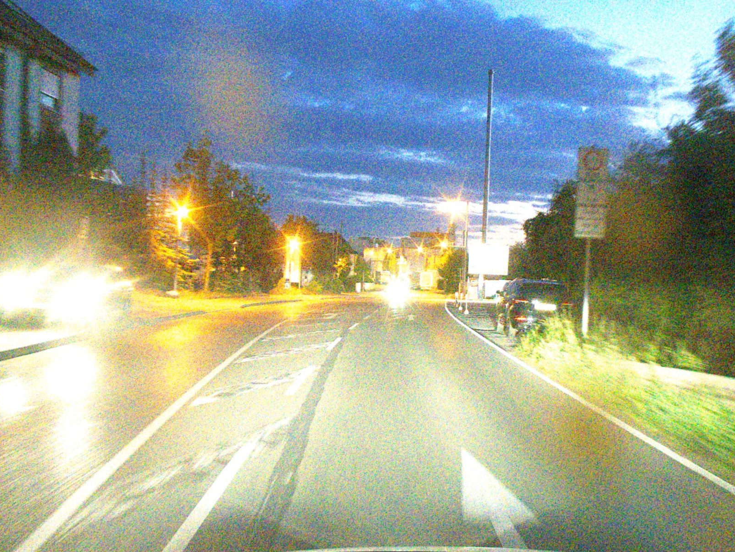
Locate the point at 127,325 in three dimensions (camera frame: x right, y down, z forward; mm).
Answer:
(-6311, 1246, 19777)

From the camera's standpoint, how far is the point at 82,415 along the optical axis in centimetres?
800

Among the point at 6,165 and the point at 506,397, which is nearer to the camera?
the point at 506,397

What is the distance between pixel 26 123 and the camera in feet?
80.4

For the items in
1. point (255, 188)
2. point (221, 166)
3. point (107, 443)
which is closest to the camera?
point (107, 443)

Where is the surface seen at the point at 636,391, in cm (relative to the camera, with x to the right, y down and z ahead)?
(327, 134, 891)

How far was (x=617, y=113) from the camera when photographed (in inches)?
549

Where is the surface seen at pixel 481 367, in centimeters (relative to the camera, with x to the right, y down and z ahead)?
(202, 154, 1312)

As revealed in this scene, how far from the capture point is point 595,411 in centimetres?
873

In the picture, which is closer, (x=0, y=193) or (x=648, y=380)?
(x=648, y=380)

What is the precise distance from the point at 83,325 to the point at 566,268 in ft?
80.6

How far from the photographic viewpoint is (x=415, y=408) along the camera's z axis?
28.9 feet

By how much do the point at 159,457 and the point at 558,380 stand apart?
694 cm

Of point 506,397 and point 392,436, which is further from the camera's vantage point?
point 506,397

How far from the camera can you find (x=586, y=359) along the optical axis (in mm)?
11153

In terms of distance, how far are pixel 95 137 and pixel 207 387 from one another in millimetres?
31179

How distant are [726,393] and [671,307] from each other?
11.2 meters

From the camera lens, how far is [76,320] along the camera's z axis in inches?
708

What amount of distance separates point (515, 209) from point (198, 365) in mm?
6632

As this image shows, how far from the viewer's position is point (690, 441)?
673 cm

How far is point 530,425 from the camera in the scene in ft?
25.7

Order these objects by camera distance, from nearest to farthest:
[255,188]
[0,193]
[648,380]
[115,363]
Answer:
[648,380] → [115,363] → [0,193] → [255,188]

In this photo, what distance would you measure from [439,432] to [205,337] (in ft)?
38.3
